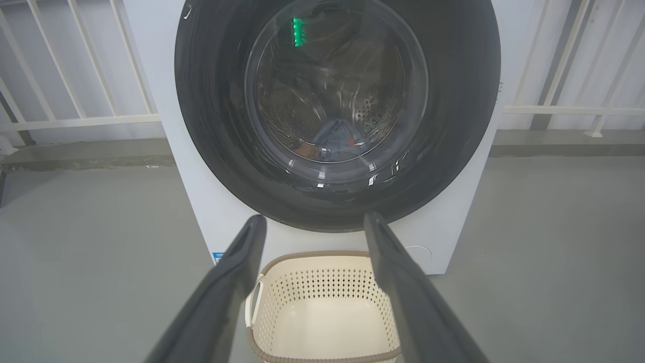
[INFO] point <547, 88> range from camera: 1.199 m
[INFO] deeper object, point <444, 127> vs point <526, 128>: Point <526, 128>
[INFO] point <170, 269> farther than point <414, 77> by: 0.270 m
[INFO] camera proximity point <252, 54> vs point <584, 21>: Point <252, 54>
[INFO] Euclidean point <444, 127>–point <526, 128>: 1.372 m
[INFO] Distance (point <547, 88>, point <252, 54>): 1.526 m
